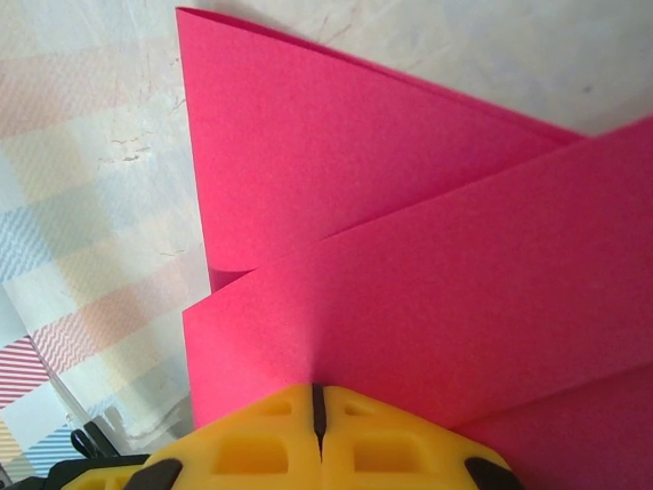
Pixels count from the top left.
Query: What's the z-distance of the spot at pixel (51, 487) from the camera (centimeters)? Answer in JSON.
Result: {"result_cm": 16.4}
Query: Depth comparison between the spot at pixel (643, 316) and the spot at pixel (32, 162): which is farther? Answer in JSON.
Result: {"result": "spot at pixel (32, 162)"}
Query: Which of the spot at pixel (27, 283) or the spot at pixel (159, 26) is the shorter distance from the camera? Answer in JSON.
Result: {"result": "spot at pixel (159, 26)"}
